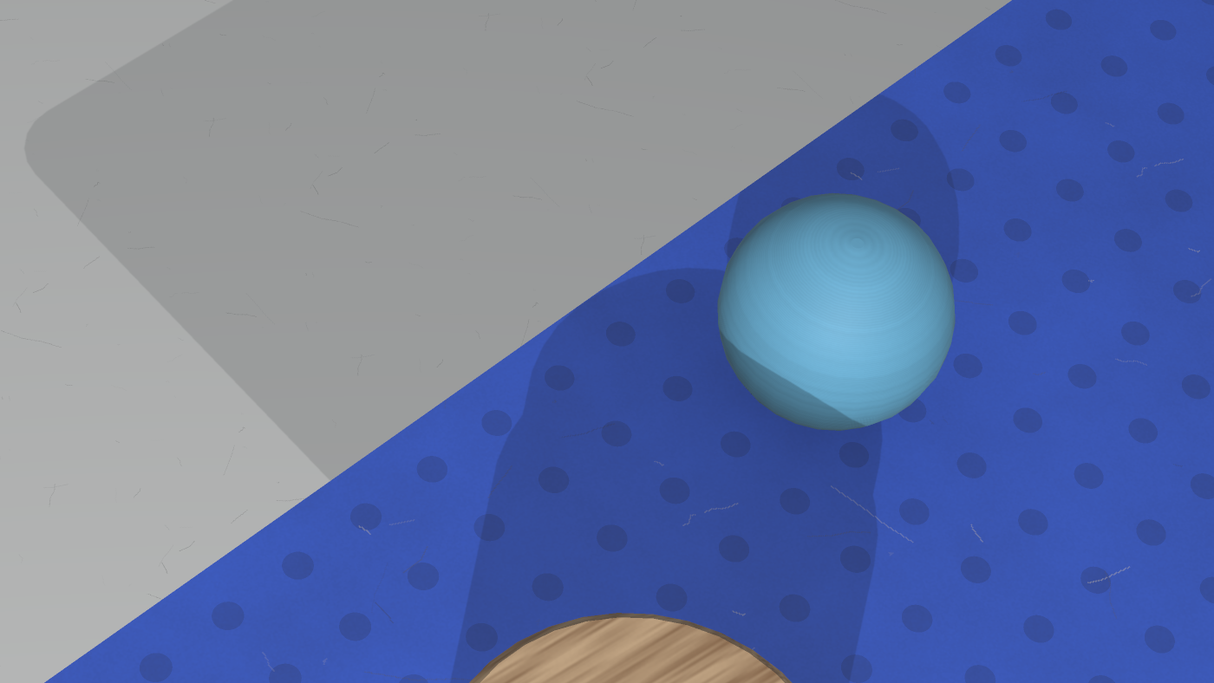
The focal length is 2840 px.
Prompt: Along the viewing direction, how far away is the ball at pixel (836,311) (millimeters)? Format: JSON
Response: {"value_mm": 653}

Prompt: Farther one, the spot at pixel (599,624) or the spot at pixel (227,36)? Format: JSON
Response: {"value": "spot at pixel (227,36)"}

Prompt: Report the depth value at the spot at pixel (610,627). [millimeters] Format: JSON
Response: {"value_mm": 525}

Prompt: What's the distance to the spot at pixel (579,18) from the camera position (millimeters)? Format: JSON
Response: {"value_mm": 1652}

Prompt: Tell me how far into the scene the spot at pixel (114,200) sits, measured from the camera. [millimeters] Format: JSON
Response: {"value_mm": 1545}

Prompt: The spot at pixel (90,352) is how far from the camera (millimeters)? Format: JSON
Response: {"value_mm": 1490}

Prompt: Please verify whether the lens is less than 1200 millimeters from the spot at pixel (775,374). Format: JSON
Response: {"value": true}

